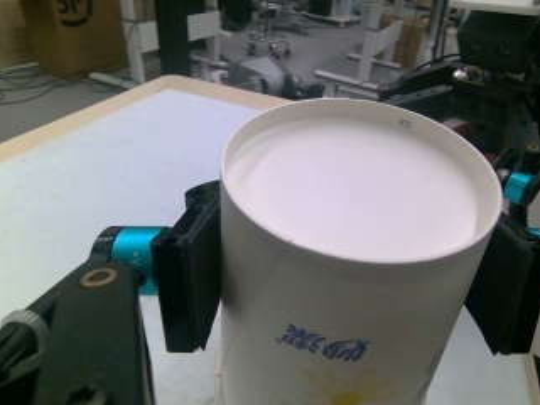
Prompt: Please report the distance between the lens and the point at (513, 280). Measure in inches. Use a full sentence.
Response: The depth of the point at (513, 280) is 2.9 in.

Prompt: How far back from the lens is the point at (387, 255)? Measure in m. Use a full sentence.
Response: The range from the camera to the point at (387, 255) is 0.068 m.

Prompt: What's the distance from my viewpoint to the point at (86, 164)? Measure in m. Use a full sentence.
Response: The estimated depth of the point at (86, 164) from the camera is 0.410 m.

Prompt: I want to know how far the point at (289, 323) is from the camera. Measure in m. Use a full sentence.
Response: From where the picture was taken, the point at (289, 323) is about 0.075 m away.

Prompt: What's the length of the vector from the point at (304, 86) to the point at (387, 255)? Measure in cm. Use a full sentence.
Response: The 3D distance between the point at (304, 86) and the point at (387, 255) comes to 202.1 cm.

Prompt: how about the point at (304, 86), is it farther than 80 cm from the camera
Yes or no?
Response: Yes.

